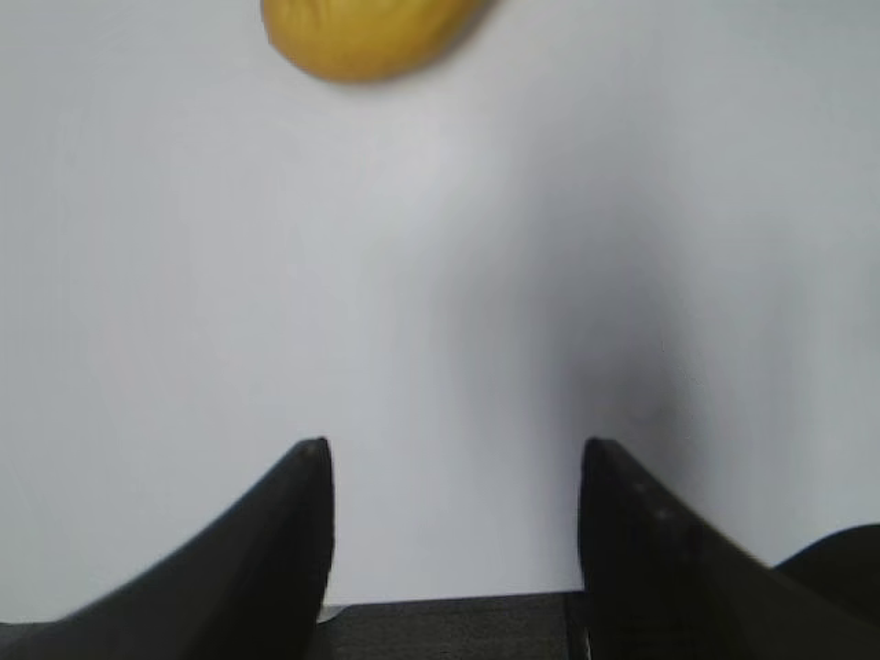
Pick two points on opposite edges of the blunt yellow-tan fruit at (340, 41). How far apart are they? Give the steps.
True size: about 6.0 cm
Edge pixels: (271, 41), (451, 41)
Size in pixels = 451 - 271 = 180 px
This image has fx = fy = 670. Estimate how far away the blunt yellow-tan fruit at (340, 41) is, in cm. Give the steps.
Distance = focal length * true size / size in pixels = 670 * 6.0 / 180 = 22.3 cm
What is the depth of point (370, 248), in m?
0.282
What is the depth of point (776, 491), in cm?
29.5
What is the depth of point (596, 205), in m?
0.276
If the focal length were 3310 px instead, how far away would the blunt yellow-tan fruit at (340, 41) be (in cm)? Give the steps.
Distance = focal length * true size / size in pixels = 3310 * 6.0 / 180 = 110.3 cm
